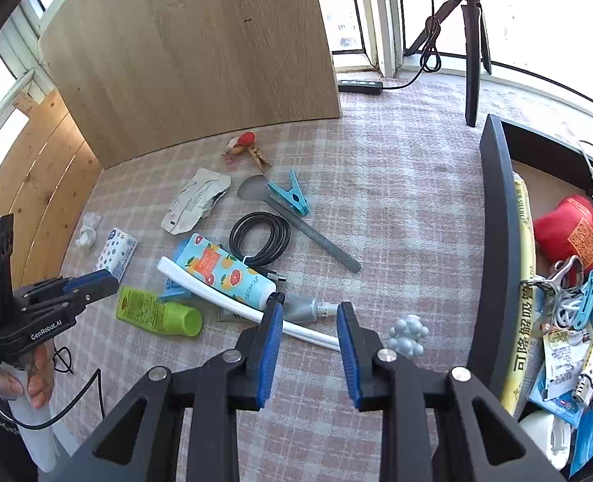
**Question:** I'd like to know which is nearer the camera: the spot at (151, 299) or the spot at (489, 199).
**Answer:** The spot at (489, 199).

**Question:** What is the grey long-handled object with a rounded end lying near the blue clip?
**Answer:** A spoon

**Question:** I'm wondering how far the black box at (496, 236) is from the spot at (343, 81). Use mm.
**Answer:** 295 millimetres.

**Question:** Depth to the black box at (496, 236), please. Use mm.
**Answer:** 144 millimetres.

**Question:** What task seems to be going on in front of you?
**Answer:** Sorting small household items

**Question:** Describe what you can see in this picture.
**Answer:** Two dark gripper fingers with blue tips reach over a plaid-covered surface scattered with tubes, a coiled cable, a spoon and a clip, with a dark-sided tray of items on the right and a hand holding another device on the left.

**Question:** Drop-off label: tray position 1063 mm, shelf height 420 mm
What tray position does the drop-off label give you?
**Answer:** The label gives a tray position of 1063 mm.

